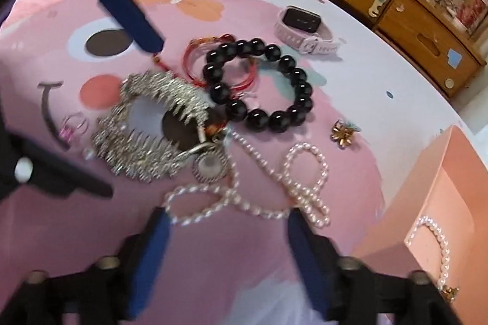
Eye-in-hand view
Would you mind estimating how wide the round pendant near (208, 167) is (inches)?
0.8 inches
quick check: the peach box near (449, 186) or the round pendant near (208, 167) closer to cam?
the round pendant
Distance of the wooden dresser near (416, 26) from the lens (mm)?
552 millimeters
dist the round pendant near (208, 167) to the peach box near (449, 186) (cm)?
24.7 centimeters
